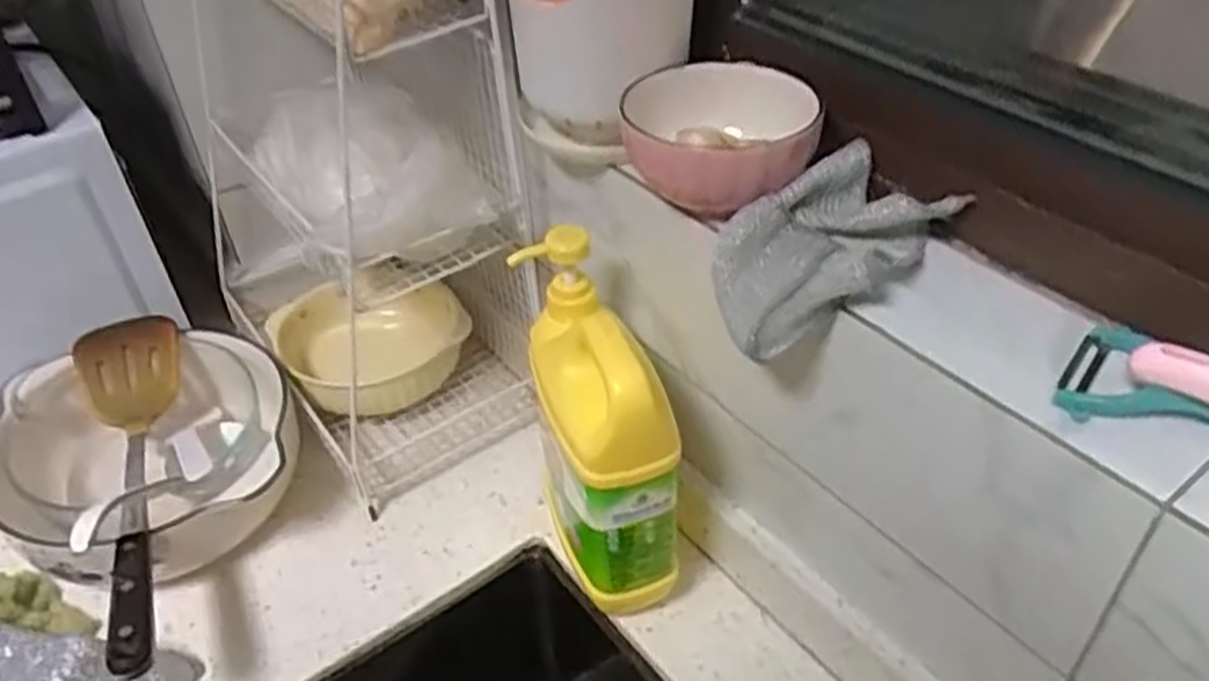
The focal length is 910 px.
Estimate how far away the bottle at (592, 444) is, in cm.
60.8
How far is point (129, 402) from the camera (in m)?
0.637
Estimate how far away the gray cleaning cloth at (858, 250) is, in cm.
49.8
